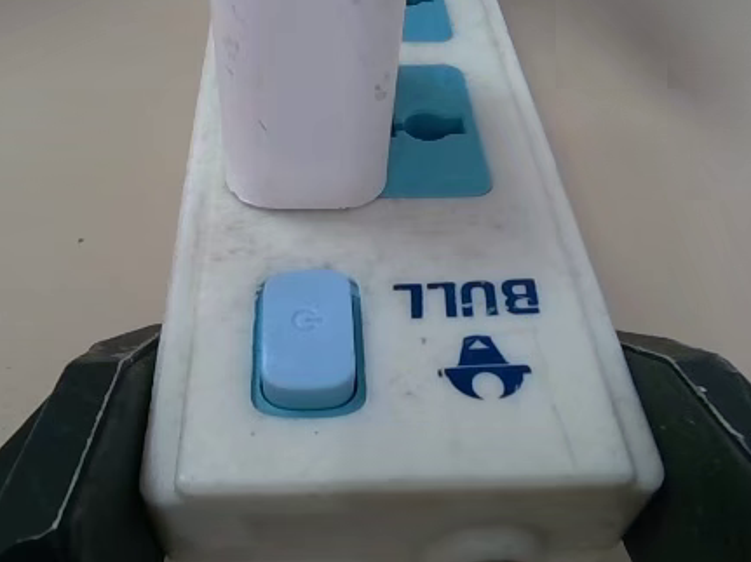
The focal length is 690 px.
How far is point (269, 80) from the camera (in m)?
0.081
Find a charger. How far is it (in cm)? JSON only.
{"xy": [300, 23], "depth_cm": 7.5}
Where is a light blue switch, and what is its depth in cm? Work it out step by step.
Pixel: (307, 341)
Opposite edges: (257, 343), (355, 337)
Size in pixels = √((355 - 257)² + (343 - 337)²) = 98 px
Real size ≈ 1.1 cm
Distance = focal length · real size / size in pixels = 690 · 1.1 / 98 = 7.7 cm
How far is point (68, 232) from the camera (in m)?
0.144
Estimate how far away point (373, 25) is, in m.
0.077
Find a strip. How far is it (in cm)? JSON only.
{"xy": [507, 423], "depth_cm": 7.4}
